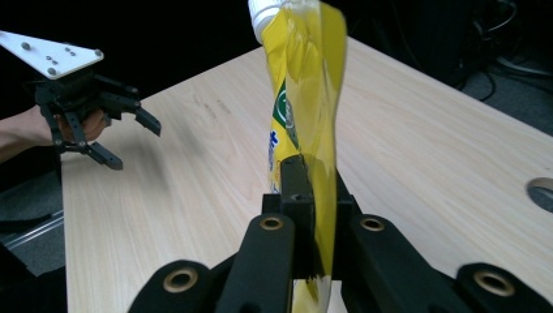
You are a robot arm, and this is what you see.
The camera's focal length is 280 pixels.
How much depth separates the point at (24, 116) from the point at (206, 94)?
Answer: Estimated 6.7 in.
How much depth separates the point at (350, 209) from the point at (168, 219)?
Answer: Estimated 11.5 in.
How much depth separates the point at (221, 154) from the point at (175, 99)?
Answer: Estimated 4.6 in.
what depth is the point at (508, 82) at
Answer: It's about 54.9 in away.
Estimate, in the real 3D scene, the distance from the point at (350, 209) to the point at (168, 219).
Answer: Close to 13.4 in.
